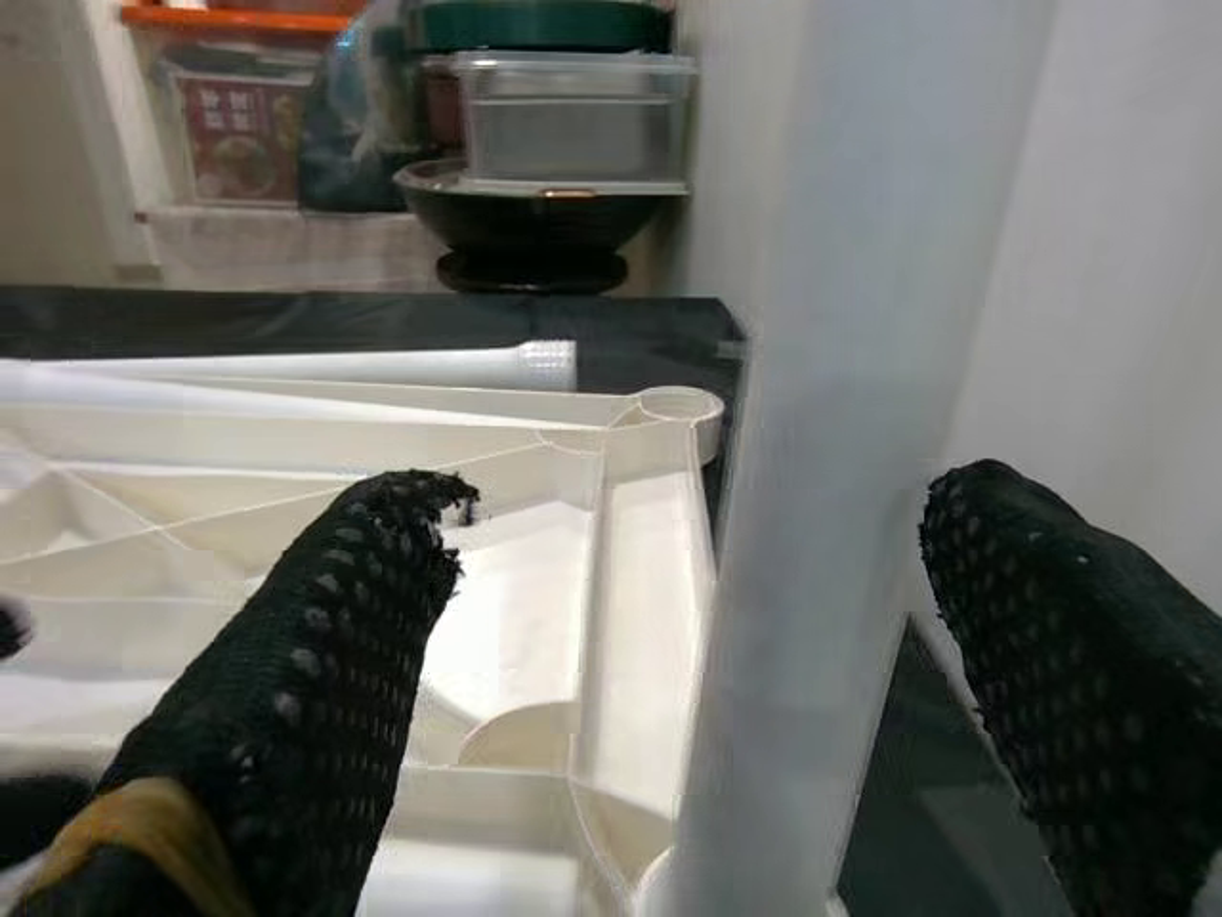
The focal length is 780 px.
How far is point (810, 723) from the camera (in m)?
0.105
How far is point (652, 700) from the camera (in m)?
0.276
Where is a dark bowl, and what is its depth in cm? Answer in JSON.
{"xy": [472, 220], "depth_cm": 94.3}
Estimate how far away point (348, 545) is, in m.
0.078
